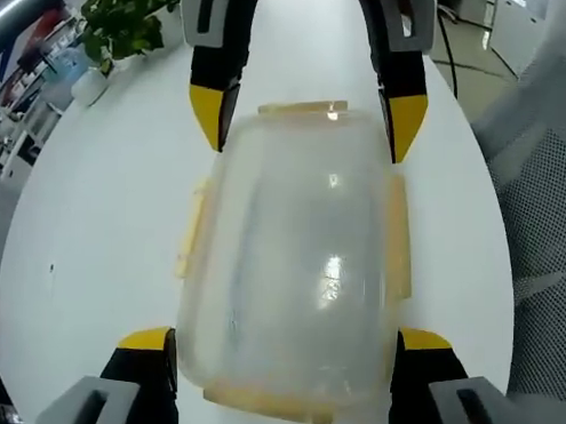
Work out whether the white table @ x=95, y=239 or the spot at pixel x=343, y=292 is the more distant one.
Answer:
The white table @ x=95, y=239.
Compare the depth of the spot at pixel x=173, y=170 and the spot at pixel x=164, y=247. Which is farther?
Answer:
The spot at pixel x=173, y=170.
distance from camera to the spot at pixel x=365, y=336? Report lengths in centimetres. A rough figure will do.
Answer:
About 13 cm.
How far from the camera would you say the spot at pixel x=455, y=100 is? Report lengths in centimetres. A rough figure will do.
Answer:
About 22 cm.
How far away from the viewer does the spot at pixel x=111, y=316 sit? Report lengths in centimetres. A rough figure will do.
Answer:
About 20 cm.
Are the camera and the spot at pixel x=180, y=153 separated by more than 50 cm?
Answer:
No.
